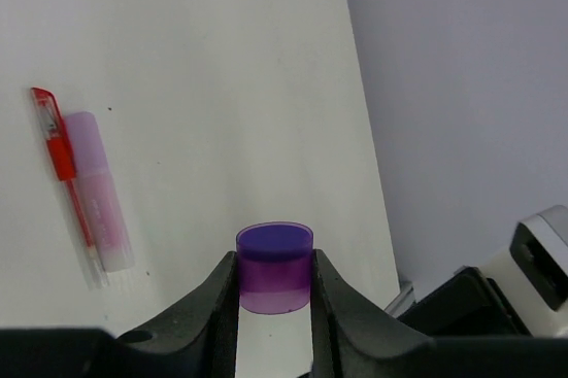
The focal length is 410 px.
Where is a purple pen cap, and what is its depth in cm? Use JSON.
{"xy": [275, 250], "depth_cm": 13.5}
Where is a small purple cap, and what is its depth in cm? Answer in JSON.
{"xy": [90, 158], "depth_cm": 28.9}
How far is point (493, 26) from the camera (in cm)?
69.4
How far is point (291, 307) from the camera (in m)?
0.14
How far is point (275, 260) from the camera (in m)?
0.14
